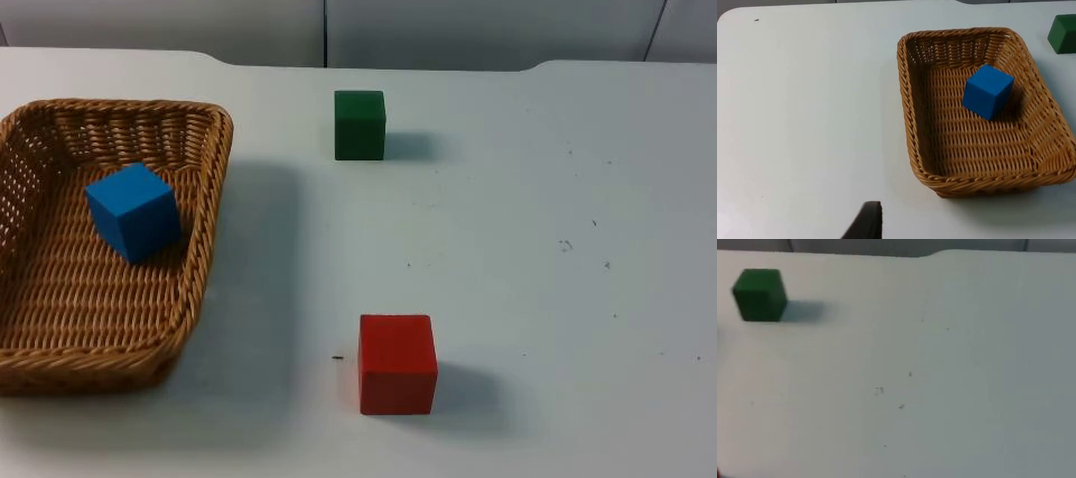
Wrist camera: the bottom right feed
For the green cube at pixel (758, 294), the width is 6.9 cm.
